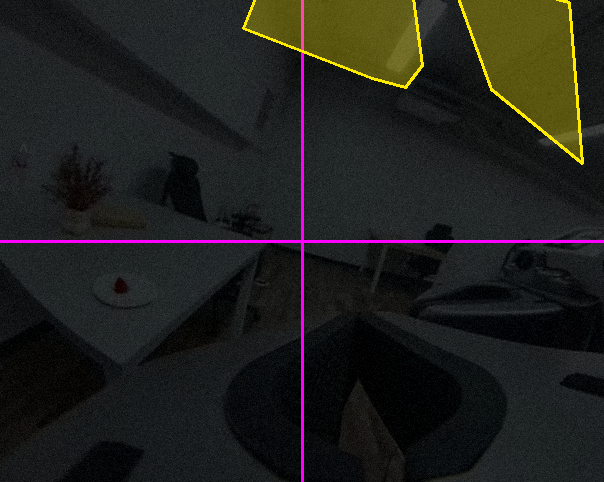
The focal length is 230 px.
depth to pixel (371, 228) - 374 centimetres
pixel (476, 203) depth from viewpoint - 345 centimetres
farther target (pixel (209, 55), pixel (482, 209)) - pixel (482, 209)
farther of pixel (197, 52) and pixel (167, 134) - pixel (167, 134)
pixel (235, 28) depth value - 141 centimetres
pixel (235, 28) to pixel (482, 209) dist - 462 centimetres
